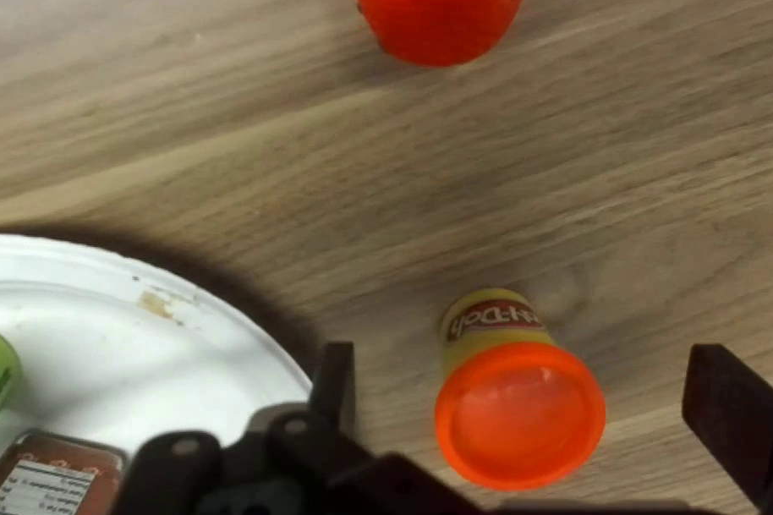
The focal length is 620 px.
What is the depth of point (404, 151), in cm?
20.1
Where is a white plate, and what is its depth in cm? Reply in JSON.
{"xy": [149, 361], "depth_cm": 23.1}
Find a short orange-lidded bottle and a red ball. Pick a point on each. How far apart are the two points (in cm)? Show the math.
Short orange-lidded bottle: pixel (521, 403), depth ≈ 18.6 cm
Red ball: pixel (438, 12), depth ≈ 14.8 cm
Offset across the image ≈ 10.5 cm
Depth offset = 18.6 - 14.8 = 3.8 cm
Total distance = sqrt(offset across the image^2 + depth offset^2) = sqrt(10.5^2 + 3.8^2) = 11.2 cm
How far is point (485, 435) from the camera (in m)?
0.19
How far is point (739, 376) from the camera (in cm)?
13.6
